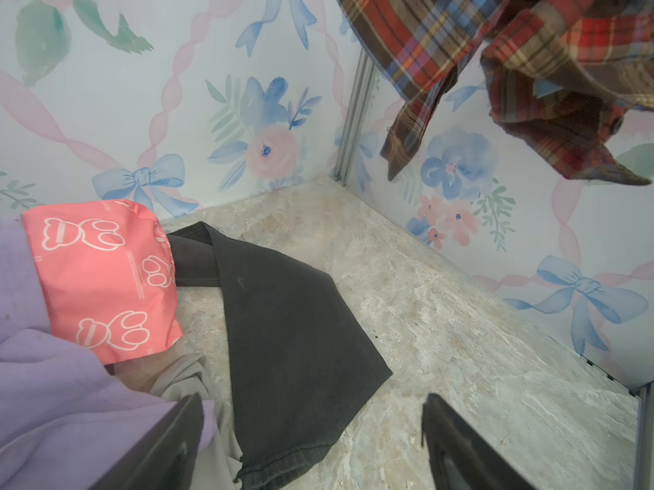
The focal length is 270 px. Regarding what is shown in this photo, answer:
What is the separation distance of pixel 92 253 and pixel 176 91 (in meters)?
0.29

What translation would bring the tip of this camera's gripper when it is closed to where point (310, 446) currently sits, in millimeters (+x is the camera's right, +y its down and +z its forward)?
(-12, 141, 184)

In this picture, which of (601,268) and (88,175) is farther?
(601,268)

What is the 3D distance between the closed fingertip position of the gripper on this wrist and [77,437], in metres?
0.24

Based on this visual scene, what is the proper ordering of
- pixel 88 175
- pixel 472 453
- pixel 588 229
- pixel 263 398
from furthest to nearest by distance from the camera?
pixel 588 229, pixel 88 175, pixel 263 398, pixel 472 453

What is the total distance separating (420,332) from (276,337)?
0.752 feet

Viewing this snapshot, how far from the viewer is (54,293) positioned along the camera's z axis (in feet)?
0.80

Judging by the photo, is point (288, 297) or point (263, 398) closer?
point (263, 398)

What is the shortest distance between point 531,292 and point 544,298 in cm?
2.2

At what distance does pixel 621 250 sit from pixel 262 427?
585mm

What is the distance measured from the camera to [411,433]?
331 millimetres

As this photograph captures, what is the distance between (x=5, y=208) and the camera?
14.06 inches

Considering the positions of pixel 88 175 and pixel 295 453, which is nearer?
pixel 295 453

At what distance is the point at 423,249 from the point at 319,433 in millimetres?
422

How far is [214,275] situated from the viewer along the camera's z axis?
420 millimetres

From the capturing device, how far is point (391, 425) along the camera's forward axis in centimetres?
33.3

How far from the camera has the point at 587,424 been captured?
0.40m

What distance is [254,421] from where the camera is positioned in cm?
29.5

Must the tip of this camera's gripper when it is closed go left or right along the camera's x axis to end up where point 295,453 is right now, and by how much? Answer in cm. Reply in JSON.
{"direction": "left", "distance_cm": 2.6}

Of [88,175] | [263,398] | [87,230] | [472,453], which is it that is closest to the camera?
[472,453]

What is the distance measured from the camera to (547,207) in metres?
0.51

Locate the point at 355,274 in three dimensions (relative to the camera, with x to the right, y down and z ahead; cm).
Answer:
(5.1, 5.1, 50.8)

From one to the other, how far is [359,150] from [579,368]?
0.62 meters

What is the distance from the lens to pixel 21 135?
335mm

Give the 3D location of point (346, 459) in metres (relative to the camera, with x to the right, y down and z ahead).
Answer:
(0.021, 0.219, 0.296)

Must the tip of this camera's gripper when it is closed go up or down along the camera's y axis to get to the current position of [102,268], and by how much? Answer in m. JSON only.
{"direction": "up", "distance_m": 0.031}

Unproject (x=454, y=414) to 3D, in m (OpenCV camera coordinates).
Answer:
(0.037, 0.046, 0.081)
